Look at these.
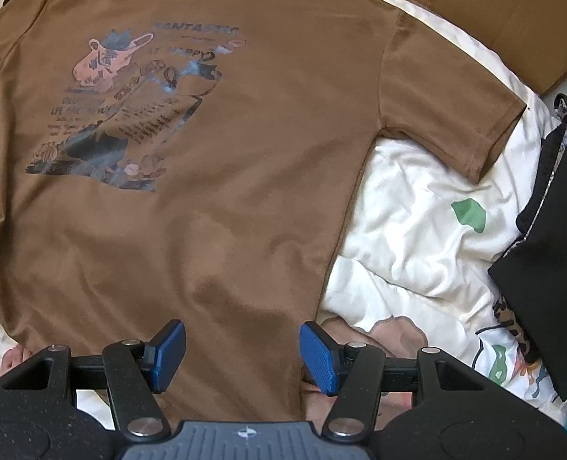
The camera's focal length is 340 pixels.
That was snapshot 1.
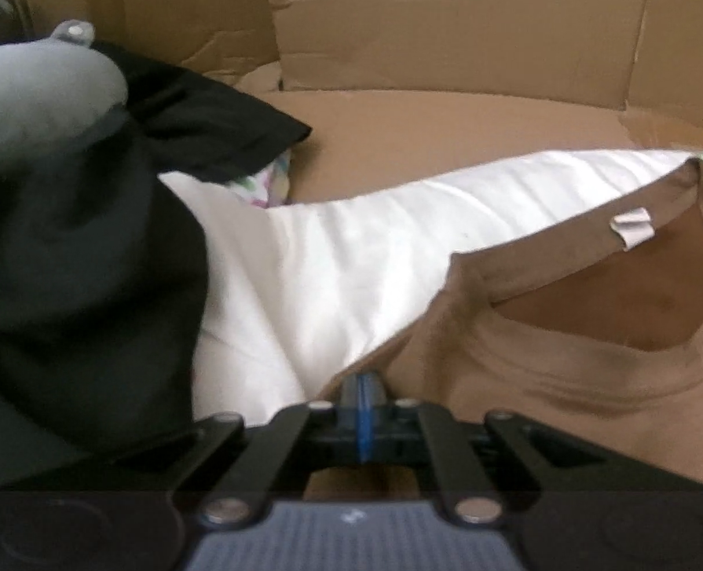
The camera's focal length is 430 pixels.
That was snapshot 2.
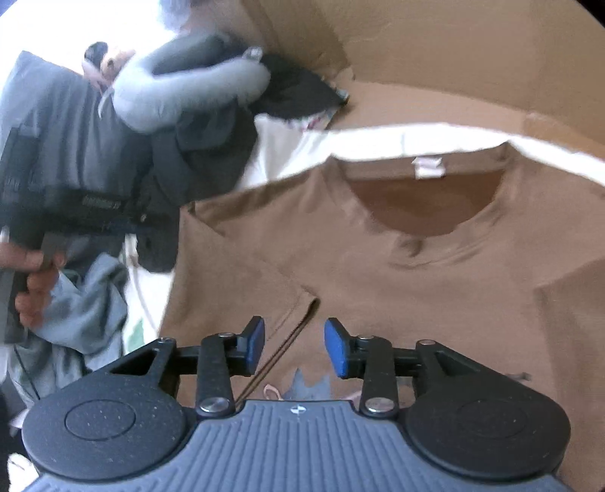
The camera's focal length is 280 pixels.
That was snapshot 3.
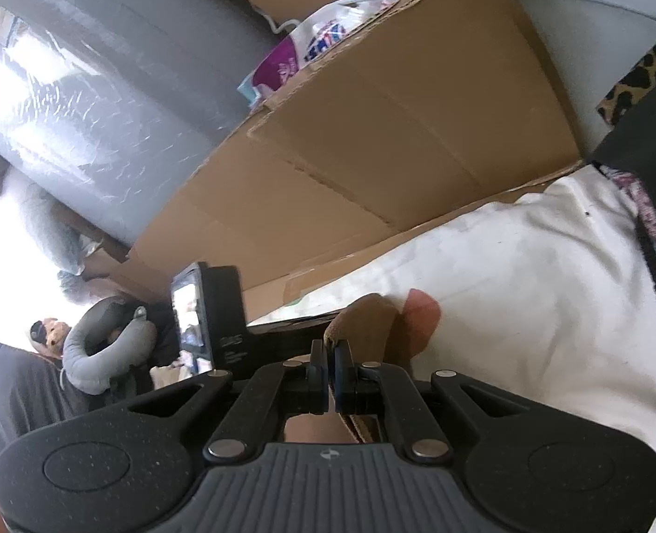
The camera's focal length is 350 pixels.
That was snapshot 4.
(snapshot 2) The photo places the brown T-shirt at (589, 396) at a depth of 15 cm.
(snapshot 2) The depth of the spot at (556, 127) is 28 cm.
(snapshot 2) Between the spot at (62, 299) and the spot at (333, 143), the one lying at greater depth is the spot at (333, 143).
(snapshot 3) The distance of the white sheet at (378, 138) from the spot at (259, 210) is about 16 cm.
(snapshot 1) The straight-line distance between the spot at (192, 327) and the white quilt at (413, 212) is 24 cm.
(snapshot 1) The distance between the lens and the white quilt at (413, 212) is 32 cm.
